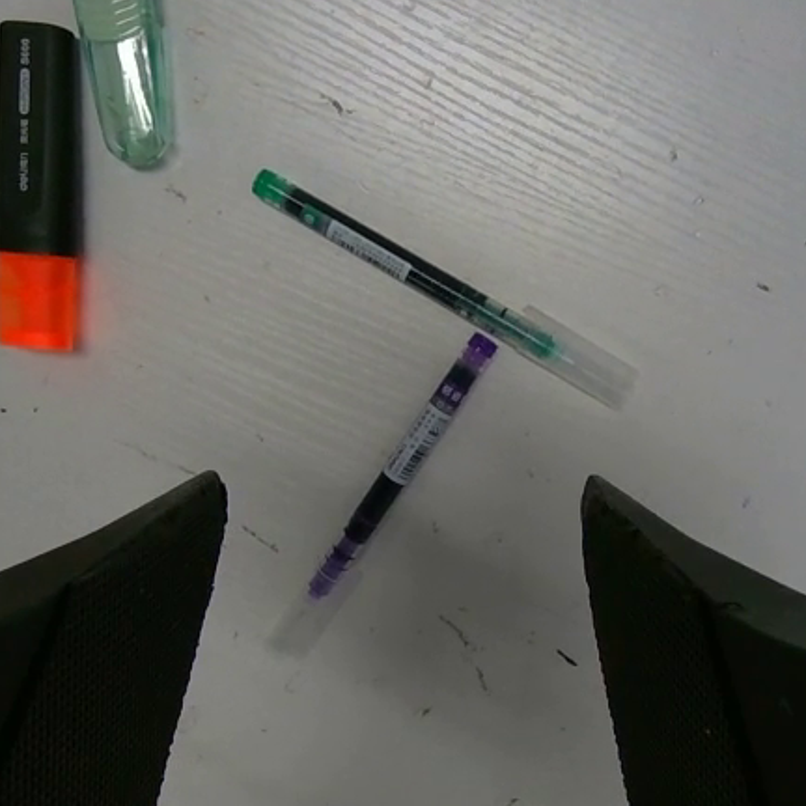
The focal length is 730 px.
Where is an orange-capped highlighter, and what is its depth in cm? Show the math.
Location: (40, 168)
Opposite edges: (36, 23), (36, 347)
Apparent size = 347 - 23 = 324 px
Real size ≈ 10.4 cm
Distance = focal length × real size / apparent size = 730 × 10.4 / 324 = 23.4 cm
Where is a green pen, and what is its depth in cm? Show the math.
Location: (532, 333)
Opposite edges: (259, 172), (627, 390)
Apparent size = √((627 - 259)² + (390 - 172)²) = 428 px
Real size ≈ 14.3 cm
Distance = focal length × real size / apparent size = 730 × 14.3 / 428 = 24.4 cm
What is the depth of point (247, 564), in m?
0.28
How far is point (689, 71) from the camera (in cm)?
22.7
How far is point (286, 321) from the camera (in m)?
0.25
